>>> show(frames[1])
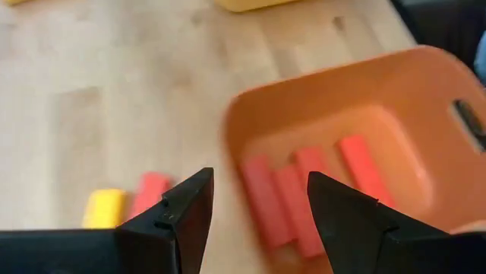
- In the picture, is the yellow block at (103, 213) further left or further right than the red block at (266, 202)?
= left
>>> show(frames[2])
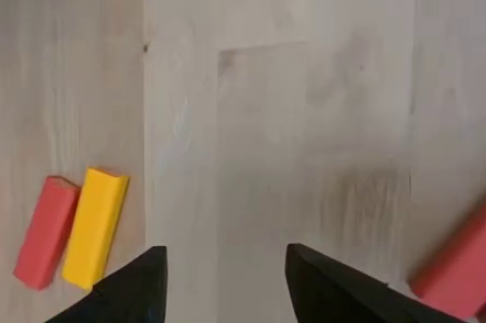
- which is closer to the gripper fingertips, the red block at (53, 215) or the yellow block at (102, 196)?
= yellow block
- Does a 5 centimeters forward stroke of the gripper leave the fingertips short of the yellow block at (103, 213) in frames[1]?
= Yes.
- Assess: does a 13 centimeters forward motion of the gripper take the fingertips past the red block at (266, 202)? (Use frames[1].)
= Yes.
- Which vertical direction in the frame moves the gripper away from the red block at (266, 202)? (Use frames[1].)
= up
